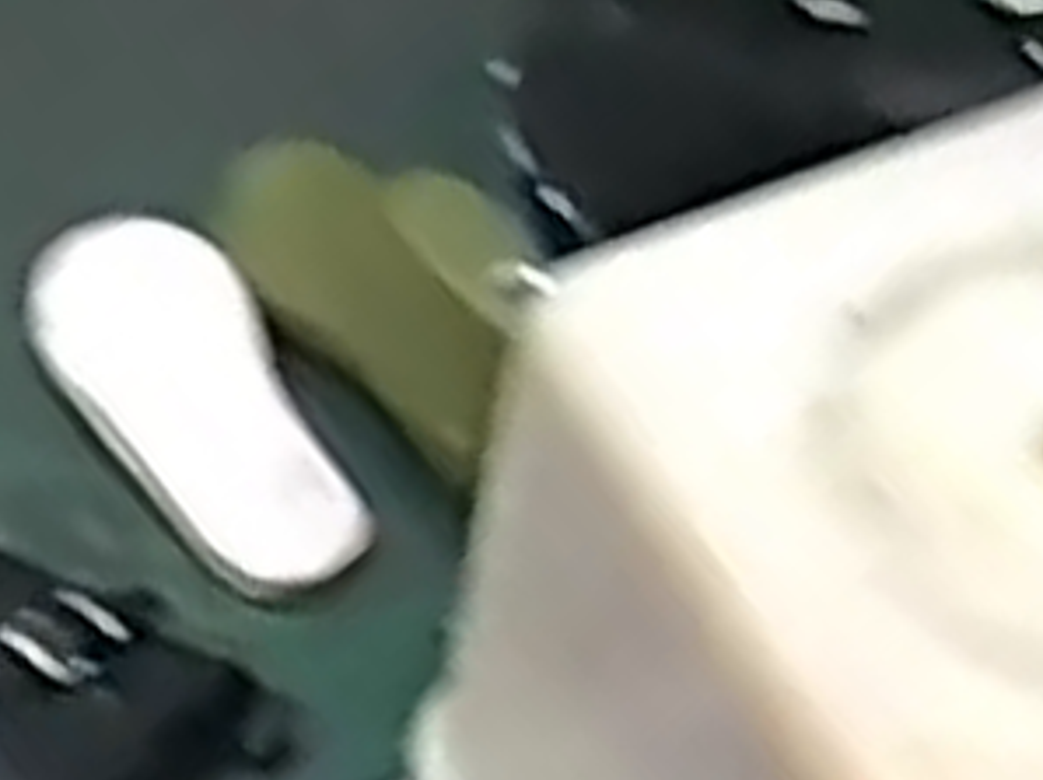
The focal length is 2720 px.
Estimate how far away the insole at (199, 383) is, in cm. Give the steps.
Edge pixels: (63, 230), (342, 575)
Real size: about 11.3 cm
Size in the image = sqrt((342 - 63)^2 + (575 - 230)^2) = 444 px
Depth = focal length * real size / size in the image = 2720 * 11.3 / 444 = 69.2 cm
